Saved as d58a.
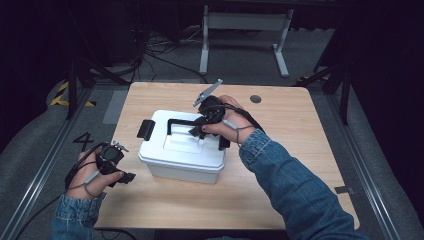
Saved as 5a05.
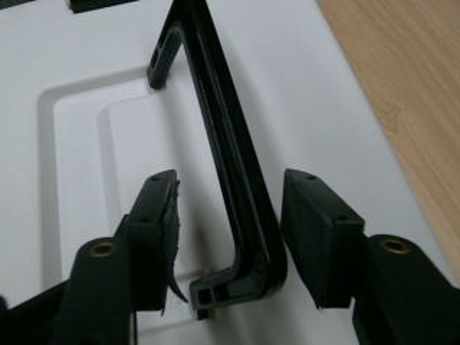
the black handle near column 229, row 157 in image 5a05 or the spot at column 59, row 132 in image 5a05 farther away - the spot at column 59, row 132 in image 5a05
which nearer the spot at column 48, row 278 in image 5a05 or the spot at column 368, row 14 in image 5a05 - the spot at column 48, row 278 in image 5a05
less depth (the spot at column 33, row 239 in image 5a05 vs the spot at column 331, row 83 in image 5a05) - the spot at column 33, row 239 in image 5a05
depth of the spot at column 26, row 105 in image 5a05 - 13.5 cm
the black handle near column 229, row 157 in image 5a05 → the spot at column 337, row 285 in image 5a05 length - 4.1 cm
